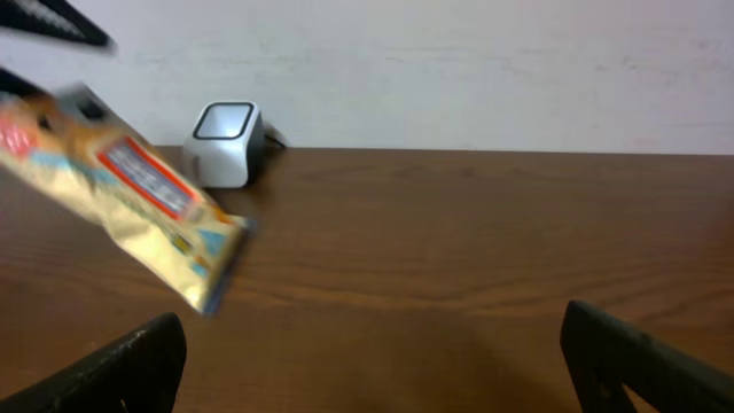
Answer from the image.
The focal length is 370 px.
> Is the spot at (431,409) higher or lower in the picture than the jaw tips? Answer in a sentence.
The spot at (431,409) is lower in the picture.
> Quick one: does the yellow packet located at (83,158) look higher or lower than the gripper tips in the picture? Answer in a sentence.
The yellow packet located at (83,158) is higher in the picture.
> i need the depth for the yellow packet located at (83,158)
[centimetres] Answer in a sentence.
That's 29.0 centimetres.
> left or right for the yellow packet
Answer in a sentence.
I'm going with left.
